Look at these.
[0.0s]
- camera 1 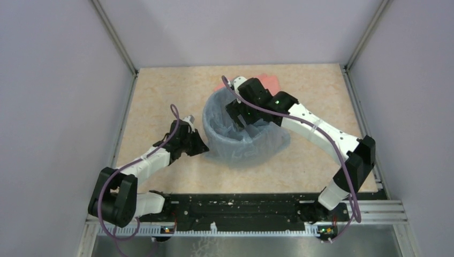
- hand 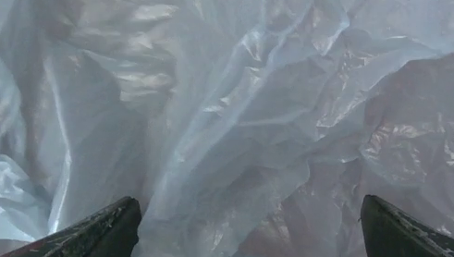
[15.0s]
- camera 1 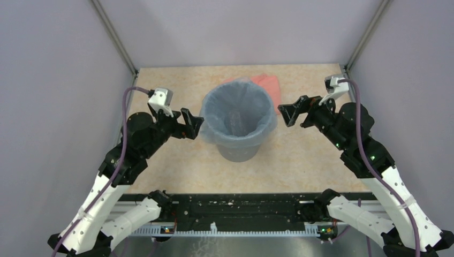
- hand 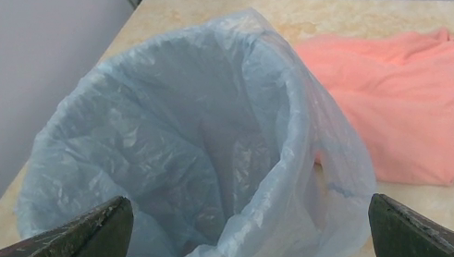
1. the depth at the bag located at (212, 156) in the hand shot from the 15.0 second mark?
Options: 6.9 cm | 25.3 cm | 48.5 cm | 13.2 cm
48.5 cm
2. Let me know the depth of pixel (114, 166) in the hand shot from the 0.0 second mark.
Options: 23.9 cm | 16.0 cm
16.0 cm
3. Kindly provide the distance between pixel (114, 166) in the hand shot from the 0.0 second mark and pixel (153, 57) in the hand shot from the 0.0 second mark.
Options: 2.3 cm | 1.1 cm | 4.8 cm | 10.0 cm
4.8 cm
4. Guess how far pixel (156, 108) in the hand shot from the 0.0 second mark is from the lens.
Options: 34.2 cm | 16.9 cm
16.9 cm
